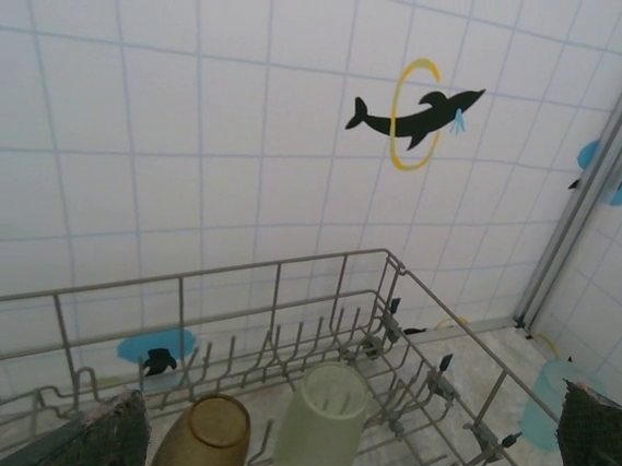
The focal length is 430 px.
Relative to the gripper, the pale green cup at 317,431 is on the left.
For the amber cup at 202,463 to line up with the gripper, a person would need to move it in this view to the right.
